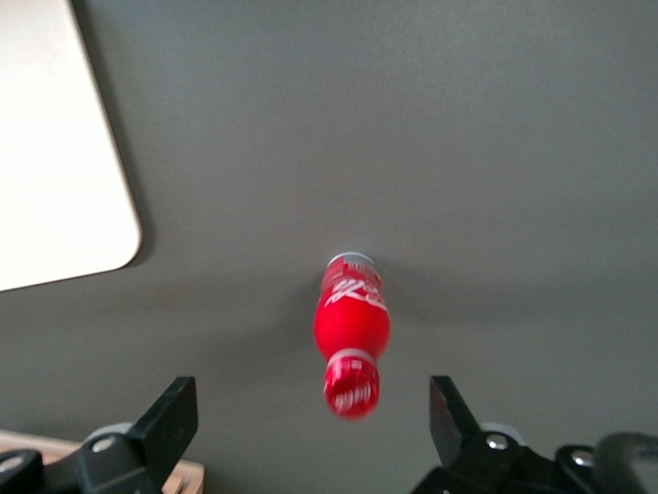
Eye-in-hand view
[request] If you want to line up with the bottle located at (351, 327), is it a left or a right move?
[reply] right
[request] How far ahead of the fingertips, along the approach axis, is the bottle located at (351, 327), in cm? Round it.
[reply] 7
